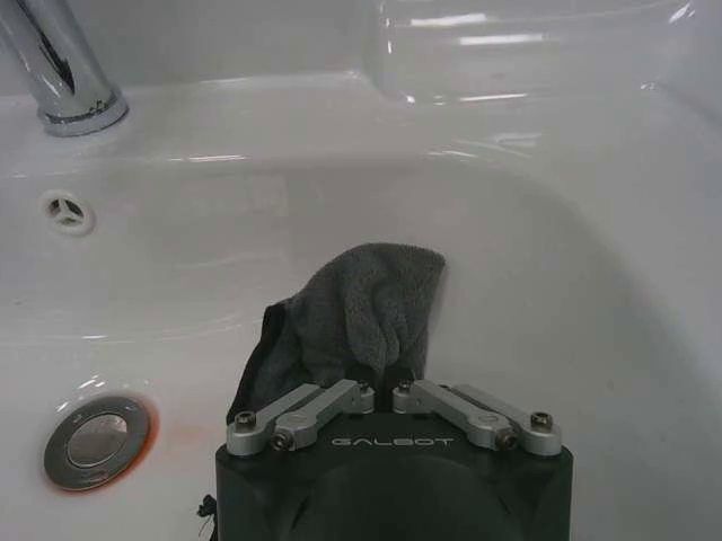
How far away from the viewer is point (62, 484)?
9.63 inches

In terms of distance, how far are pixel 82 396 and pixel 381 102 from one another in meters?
0.259

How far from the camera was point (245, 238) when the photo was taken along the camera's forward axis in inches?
9.79

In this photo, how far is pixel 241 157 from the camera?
23.5cm

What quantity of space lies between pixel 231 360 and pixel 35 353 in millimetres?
131

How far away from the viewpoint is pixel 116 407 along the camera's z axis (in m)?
0.271

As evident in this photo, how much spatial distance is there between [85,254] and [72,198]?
36mm

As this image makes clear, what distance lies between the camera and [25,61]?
0.225 metres

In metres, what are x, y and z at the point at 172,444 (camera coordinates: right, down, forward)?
(-0.106, 0.100, 0.255)

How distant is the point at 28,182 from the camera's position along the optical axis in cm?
23.6

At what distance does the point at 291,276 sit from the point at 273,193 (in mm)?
54

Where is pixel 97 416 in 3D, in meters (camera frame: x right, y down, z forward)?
(-0.158, 0.088, 0.269)

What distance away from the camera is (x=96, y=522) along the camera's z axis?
0.231 m

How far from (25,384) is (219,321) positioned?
131 millimetres

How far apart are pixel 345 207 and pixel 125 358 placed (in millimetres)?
174

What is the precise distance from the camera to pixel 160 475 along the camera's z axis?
0.806 feet

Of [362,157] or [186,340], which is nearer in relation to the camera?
[362,157]

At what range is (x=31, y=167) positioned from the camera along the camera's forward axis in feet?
0.780

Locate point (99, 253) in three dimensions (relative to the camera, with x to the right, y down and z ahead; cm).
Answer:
(-14.8, -1.2, 25.6)
